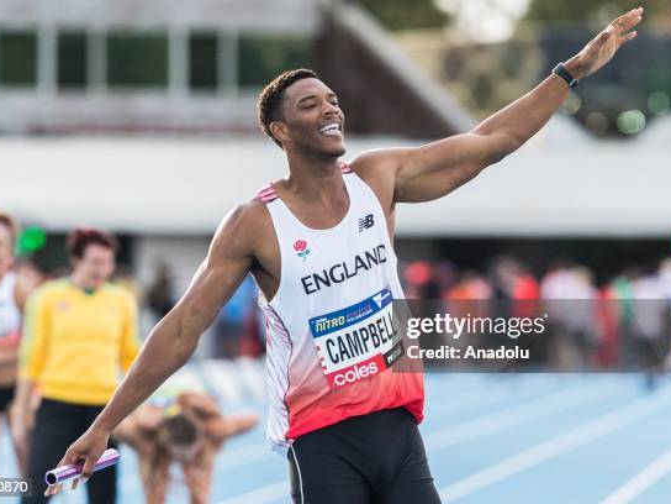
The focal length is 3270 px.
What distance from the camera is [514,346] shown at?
42.2 ft

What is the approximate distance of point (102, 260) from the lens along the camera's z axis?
60.2 feet

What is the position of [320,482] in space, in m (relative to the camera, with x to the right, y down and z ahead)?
(-0.05, 0.74, 10.56)

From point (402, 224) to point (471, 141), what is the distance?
59973mm

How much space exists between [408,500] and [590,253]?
67.9m

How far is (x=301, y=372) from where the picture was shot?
35.4 feet

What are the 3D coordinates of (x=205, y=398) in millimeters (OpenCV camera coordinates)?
(-745, 837, 18732)

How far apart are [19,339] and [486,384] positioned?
3550 centimetres

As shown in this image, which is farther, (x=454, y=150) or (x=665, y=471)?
(x=665, y=471)

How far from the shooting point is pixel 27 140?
2817 inches

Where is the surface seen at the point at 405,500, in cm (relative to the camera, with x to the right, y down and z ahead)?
(22, 80, 1052)

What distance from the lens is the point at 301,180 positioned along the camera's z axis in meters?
10.9

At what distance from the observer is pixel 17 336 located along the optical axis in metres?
21.1

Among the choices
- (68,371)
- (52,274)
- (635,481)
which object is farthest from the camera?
(52,274)

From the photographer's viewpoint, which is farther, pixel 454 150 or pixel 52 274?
pixel 52 274

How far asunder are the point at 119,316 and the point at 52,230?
51372mm

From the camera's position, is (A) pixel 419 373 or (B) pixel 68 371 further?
(B) pixel 68 371

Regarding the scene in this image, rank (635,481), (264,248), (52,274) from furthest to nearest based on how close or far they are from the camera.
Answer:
1. (52,274)
2. (635,481)
3. (264,248)

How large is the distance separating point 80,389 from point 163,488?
39.8 inches

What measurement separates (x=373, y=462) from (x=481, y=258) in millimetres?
67207

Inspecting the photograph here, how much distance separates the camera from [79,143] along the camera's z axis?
2846 inches

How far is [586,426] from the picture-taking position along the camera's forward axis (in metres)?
39.4

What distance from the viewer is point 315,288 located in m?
10.6
